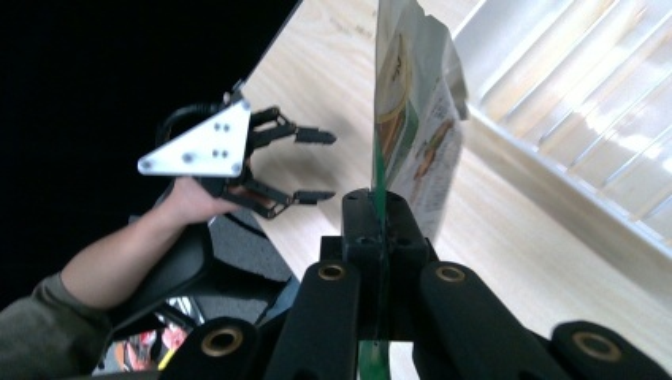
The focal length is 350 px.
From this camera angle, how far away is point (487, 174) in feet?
1.01

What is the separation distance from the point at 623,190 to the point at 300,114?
1.080 ft

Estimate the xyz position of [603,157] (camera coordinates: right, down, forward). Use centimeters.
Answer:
(20.7, -2.5, 26.5)

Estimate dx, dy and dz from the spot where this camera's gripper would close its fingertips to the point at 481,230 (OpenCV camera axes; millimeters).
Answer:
(120, 29, 191)

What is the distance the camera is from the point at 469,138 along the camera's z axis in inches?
12.64

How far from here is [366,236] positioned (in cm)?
8.1

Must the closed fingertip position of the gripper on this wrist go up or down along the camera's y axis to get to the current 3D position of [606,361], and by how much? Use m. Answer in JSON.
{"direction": "down", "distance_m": 0.018}

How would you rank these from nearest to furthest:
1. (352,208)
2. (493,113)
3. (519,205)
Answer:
1. (352,208)
2. (519,205)
3. (493,113)

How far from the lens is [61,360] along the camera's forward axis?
415 mm

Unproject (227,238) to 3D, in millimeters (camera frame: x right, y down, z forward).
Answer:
(-431, 194, 1374)

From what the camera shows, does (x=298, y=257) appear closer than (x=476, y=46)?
No

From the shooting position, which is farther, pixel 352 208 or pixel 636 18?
pixel 636 18

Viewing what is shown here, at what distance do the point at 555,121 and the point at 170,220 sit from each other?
16.07 inches

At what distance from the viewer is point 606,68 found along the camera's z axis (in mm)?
272

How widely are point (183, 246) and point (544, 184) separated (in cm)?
42.3

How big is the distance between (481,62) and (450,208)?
129mm

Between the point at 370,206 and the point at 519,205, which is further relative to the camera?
the point at 519,205

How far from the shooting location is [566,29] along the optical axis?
29.1 cm

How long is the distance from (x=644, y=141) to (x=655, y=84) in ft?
0.14

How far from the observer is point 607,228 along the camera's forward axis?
10.14 inches

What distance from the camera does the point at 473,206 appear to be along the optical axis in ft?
1.02

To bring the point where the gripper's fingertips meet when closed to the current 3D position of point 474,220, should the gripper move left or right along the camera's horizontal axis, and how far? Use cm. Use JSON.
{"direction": "right", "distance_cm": 11.6}

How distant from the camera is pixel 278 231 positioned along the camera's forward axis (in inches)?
16.56

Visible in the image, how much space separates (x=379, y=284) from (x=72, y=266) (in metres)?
0.52

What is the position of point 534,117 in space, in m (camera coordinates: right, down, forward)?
(0.171, -0.062, 0.294)

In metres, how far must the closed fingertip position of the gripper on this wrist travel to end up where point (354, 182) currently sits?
0.27

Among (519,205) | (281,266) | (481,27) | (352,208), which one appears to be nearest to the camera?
(352,208)
